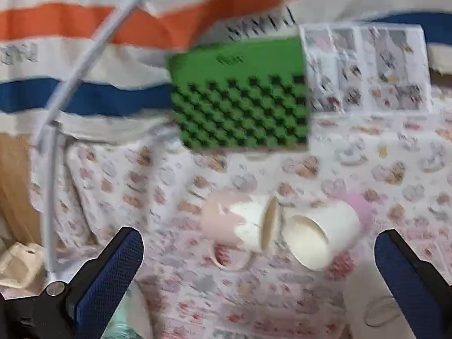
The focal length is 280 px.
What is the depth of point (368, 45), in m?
0.418
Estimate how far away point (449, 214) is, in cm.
37.8
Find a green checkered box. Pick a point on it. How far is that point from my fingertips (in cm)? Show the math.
Where the fingertips would meet: pixel (256, 222), depth ≈ 13.1 cm
Green checkered box: pixel (236, 92), depth ≈ 33.4 cm
Ahead = object depth - fingertip depth = 33.4 - 13.1 = 20.3 cm
Right of the fingertips ≈ -2.4 cm
Down from the fingertips ≈ -10.5 cm
Distance = √(ahead² + right² + down²) = √(20.3² + (-2.4)² + (-10.5)²) = 23.0 cm
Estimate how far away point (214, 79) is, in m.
0.330
